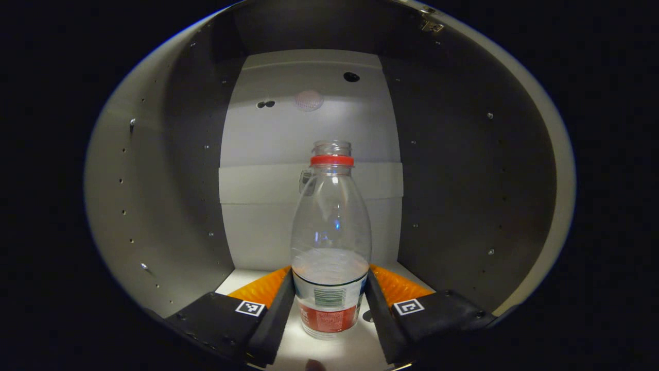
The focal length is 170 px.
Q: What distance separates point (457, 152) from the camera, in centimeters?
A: approximately 15.6 cm
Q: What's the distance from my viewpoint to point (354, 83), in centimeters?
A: approximately 30.5 cm
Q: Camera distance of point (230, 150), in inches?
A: approximately 10.6 in
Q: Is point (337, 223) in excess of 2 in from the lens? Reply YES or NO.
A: YES
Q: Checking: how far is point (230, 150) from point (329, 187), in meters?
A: approximately 0.263 m
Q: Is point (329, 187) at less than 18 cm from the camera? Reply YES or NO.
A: YES
